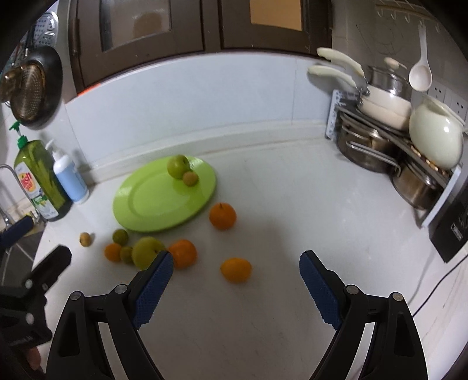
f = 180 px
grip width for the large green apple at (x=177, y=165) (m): 0.050
